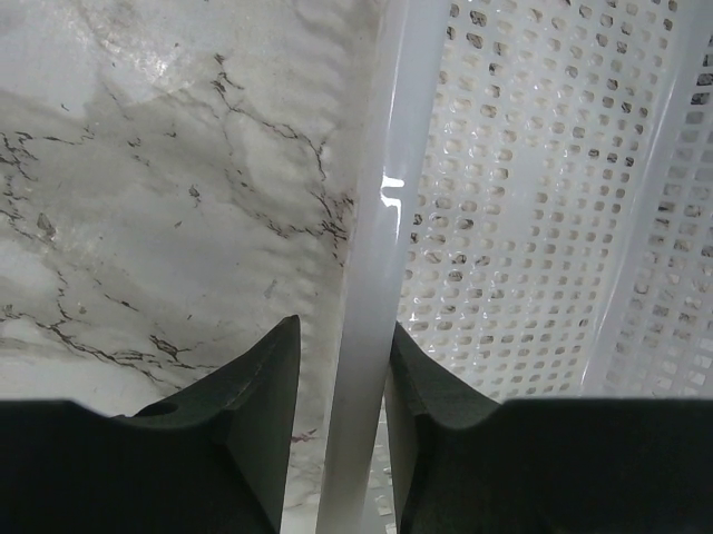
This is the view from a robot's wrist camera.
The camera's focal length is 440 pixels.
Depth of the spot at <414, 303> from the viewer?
~23 centimetres
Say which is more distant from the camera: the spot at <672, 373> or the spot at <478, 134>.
the spot at <672, 373>
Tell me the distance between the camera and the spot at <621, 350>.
~30 centimetres
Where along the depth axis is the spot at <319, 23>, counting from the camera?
~18 centimetres
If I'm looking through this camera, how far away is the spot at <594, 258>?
~28 centimetres
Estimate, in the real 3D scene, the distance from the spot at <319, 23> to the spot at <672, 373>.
~29 centimetres
